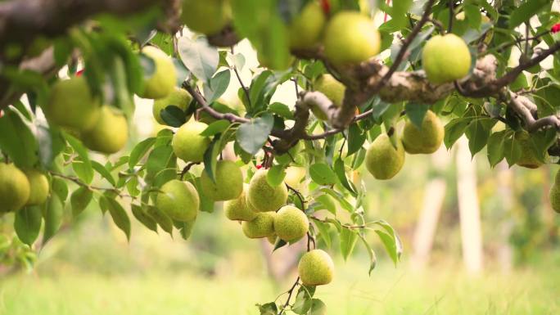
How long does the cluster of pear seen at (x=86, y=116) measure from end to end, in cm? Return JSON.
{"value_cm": 12}
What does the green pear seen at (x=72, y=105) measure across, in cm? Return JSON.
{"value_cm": 7}
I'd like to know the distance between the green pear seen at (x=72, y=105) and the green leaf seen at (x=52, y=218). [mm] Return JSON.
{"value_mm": 476}
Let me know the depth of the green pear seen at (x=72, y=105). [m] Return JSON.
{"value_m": 1.32}
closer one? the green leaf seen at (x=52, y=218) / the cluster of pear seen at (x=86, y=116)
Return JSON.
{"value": "cluster of pear"}
